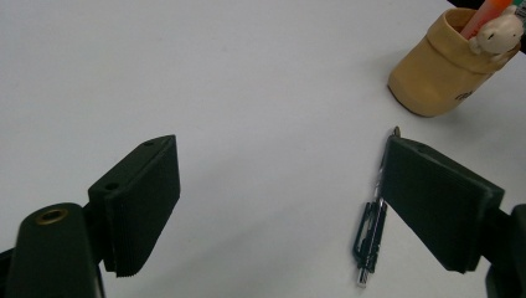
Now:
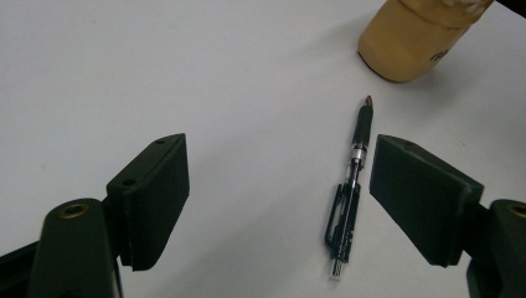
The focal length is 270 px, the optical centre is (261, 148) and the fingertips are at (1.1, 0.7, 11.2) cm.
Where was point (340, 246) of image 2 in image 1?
[367, 257]
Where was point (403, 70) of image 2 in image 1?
[430, 105]
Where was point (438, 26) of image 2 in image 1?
[465, 70]
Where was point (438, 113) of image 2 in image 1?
[462, 148]
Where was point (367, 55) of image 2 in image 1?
[397, 89]
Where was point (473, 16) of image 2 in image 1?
[497, 65]
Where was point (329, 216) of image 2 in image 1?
[357, 230]
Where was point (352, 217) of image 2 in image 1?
[379, 233]
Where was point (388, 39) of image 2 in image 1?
[418, 77]
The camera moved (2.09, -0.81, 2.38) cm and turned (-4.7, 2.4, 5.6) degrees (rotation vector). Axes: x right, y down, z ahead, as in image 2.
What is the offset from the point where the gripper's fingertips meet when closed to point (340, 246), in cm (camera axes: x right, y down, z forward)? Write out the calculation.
Match in image 1: (367, 257)
Lens distortion: small
Without the rotation = (367, 257) rotated by (4.7, -2.4, -5.6) degrees = (360, 221)
Parallax in y = 221 − 246 = -25 px
Pixels from centre = 221 − 148 = 73 px
Depth = (focal length × move down − pixels from centre × move ahead) / parallax = (270 × (-0.81) − 73 × 2.38) / (-25) = (-218.7 − 173.74) / (-25) = -392.44 / (-25) = 15.7 cm
Right of the camera = (x − centre x) × depth / focal length = (340 − 261) × 15.7 / 270 = 4.6 cm
Down from the camera = (y − centre y) × depth / focal length = (246 − 148) × 15.7 / 270 = 5.7 cm
From the fingertips = (right, down, depth) − fingertips = (4.6, 5.7, 15.7) − (1.1, 0.7, 11.2) = (3.5, 5.0, 4.5) cm
Would closing now pinch that exact spot? no
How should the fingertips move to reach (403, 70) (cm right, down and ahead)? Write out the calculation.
Match in image 1: (430, 105)
Lens distortion: small
Without the rotation = (430, 105) rotated by (4.7, -2.4, -5.6) degrees = (412, 68)
Parallax in x = 412 − 403 = 9 px, too small to triangulate
Depth by eye ≈ 23.2 cm
Right of the camera = (x − centre x) × depth / focal length = (403 − 261) × 23.2 / 270 = 12.2 cm
Down from the camera = (y − centre y) × depth / focal length = (70 − 148) × 23.2 / 270 = -6.7 cm
From the fingertips = (right, down, depth) − fingertips = (12.2, -6.7, 23.2) − (1.1, 0.7, 11.2) = (11.1, -7.4, 12.0) cm
Would closing now pinch that exact spot? no
